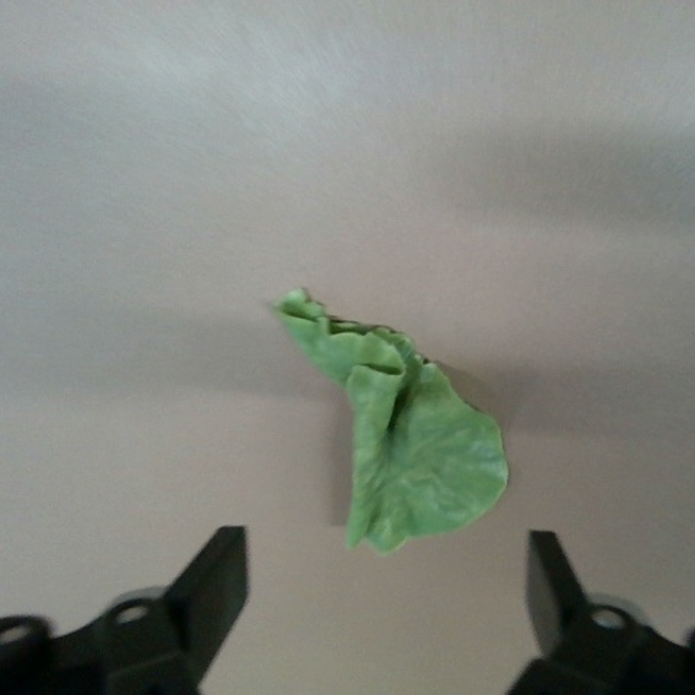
Q: Should the TCP slide left or right to align with the wrinkled green lettuce leaf?
A: right
Q: How far must the jaws travel forward to reach the level of the wrinkled green lettuce leaf?
A: 115 millimetres
Q: vertical offset of the wrinkled green lettuce leaf from the tool axis in the gripper frame?
A: 1 millimetre up
